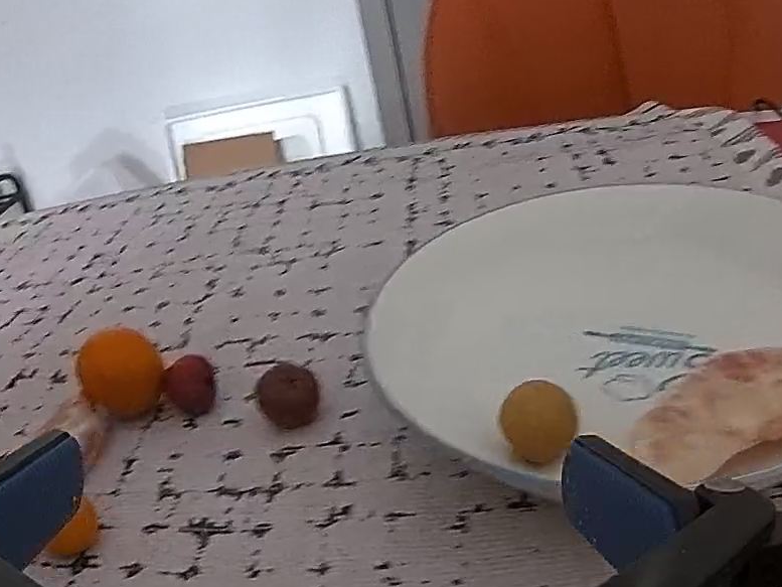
**A guess about which side of the small orange near column 121, row 364 the yellow fruit near column 539, row 414 is on turned out correct. Which side was guessed, right or left?**
right

**If the small orange near column 121, row 364 were moved slightly leftward in the frame, would it get farther from the dark brown fruit near column 288, row 392 in the image?**
yes

**Which half of the frame is the worse place to drop a tool that must not touch the yellow fruit near column 539, row 414, right or left?**
right

